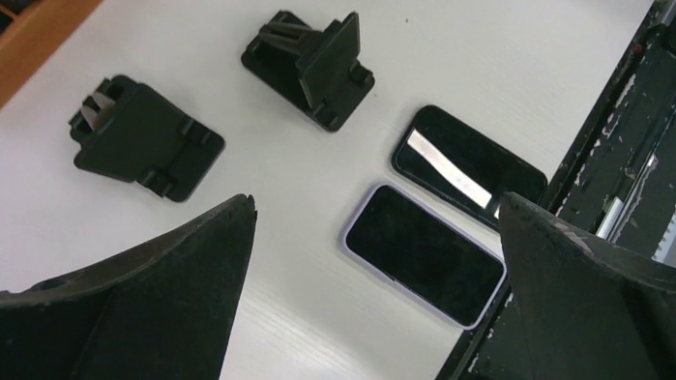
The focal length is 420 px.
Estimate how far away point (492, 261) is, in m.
0.394
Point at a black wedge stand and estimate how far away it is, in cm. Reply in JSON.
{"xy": [301, 58], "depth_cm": 31.6}
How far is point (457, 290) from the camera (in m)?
0.385
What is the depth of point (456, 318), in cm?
38.1
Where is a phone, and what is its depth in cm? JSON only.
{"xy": [412, 248], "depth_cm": 38.4}
